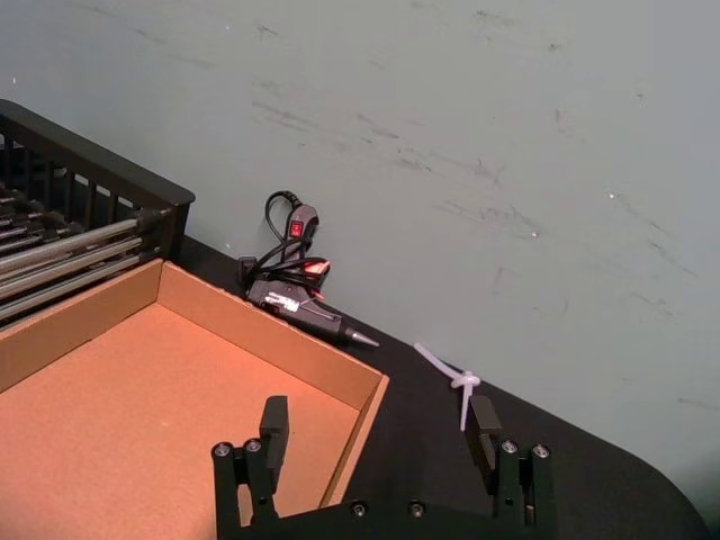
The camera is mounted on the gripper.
1. Is the camera closer to pixel (178, 69) than to pixel (176, 254)? Return a boolean.
false
2. What's the distance to pixel (501, 312) from the camera position in cm? Digits only.
39.6
3. Would you say pixel (700, 170) or pixel (225, 19) is farther from the camera?
pixel (225, 19)
4. How far off is pixel (345, 297) from whoever took this picture in cm? Digits only.
43.8
5. Based on this photo, what's the distance between pixel (700, 170) and pixel (345, 297) in cm? Digits only.
30.3
6. i need the depth for pixel (682, 104)
[cm] Digits only.
30.3
7. Next, the distance between pixel (225, 19) and pixel (176, 254). [cm] Digits only.
20.9
